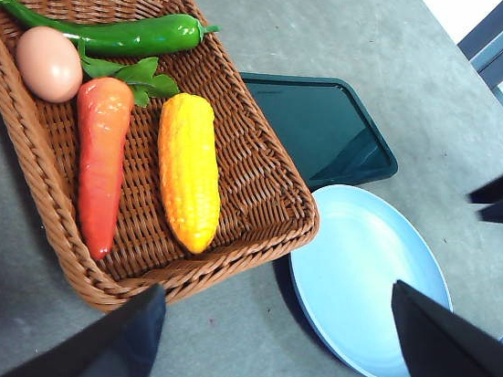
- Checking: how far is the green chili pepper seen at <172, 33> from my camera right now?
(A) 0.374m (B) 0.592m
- A
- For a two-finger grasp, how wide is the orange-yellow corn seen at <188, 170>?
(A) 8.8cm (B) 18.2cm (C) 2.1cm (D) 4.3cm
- D
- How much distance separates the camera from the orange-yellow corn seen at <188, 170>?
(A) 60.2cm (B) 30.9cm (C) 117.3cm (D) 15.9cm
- B
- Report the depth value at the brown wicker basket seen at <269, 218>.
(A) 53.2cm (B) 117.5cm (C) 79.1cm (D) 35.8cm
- D
